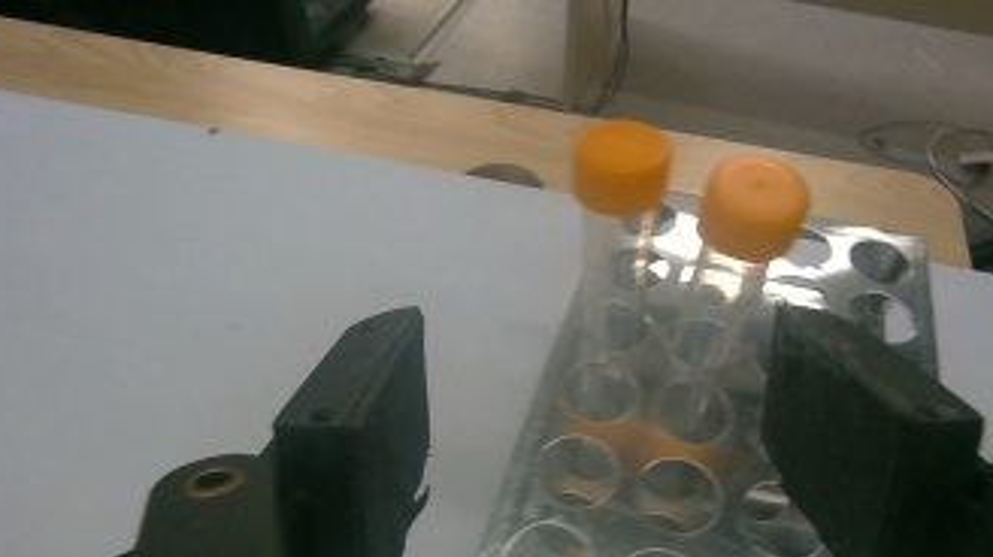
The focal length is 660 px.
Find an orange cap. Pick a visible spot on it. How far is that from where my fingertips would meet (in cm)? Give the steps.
Where the fingertips would meet: pixel (602, 401), depth: about 11.2 cm
Orange cap: pixel (625, 146), depth: about 13.7 cm
Ahead = object depth - fingertip depth = 13.7 - 11.2 = 2.5 cm
Right of the fingertips: about 0.7 cm
Down from the fingertips: about -5.2 cm
Total distance = sqrt(ahead^2 + right^2 + down^2) = sqrt(2.5^2 + 0.7^2 + (-5.2)^2) = 5.8 cm
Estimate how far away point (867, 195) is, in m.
0.37
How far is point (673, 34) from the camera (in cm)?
186.8
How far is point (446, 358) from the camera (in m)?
0.26
